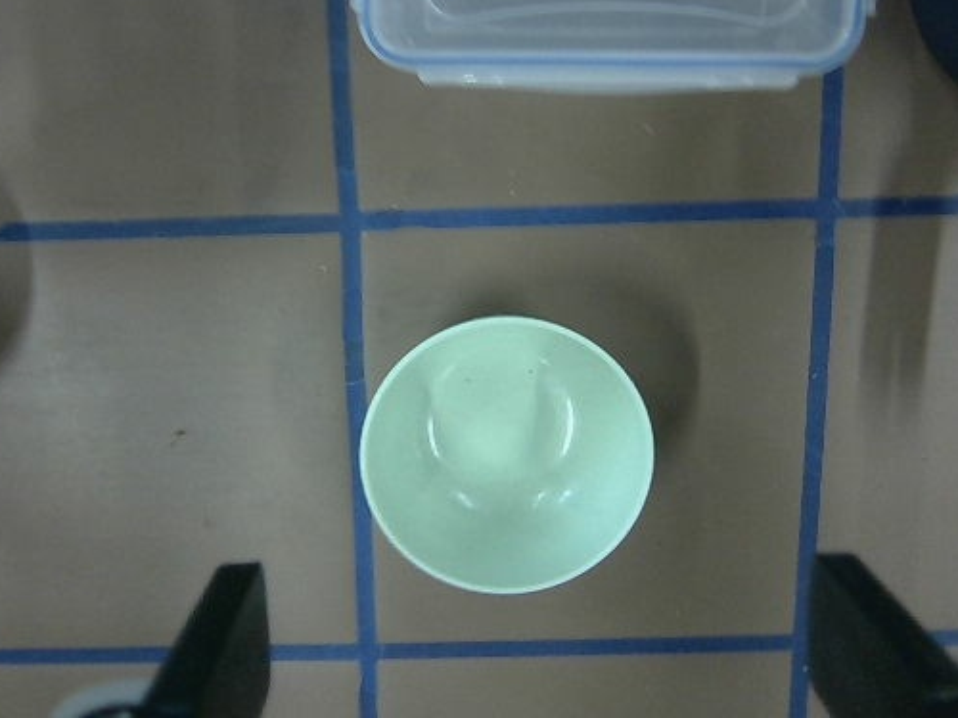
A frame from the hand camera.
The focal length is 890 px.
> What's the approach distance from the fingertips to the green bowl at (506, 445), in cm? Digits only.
29.6
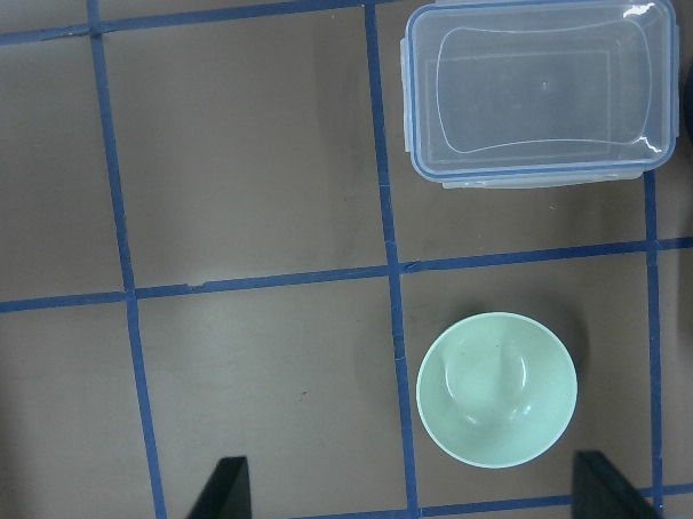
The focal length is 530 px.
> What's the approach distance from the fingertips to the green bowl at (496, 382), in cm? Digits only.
33.2
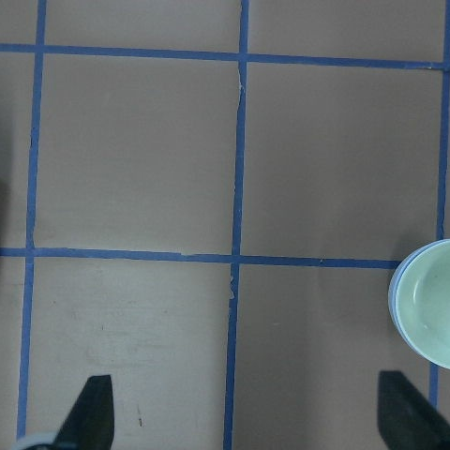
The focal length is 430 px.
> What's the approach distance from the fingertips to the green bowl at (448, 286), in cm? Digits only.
34.1
